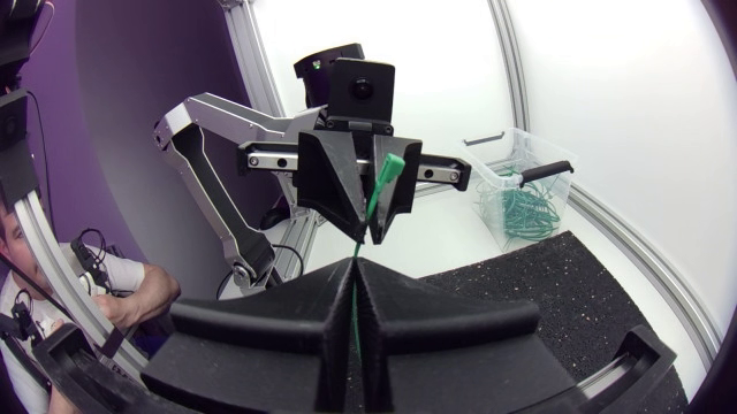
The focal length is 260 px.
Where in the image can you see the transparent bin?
(524,185)

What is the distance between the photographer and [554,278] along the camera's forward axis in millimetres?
330

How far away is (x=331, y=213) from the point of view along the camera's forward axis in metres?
0.146

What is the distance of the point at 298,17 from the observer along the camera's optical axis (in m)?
0.610

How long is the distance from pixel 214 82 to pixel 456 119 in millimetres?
1984

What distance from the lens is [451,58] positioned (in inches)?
25.36

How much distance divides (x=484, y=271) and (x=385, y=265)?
208 millimetres

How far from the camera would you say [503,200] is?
0.390 m

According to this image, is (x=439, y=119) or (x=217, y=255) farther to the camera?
(x=217, y=255)

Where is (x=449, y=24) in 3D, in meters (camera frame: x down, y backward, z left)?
(-0.486, -0.602, -0.264)

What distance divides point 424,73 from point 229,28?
23.03 inches

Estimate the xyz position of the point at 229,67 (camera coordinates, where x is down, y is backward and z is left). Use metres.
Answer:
(-1.170, -2.004, 1.178)

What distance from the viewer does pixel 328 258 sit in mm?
614

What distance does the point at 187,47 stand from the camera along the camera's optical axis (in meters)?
1.418

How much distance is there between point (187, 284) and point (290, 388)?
172.5 cm

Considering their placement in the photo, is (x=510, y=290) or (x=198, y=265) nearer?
(x=510, y=290)

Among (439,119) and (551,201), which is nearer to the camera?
(551,201)

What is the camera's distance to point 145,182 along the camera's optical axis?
1.145 meters
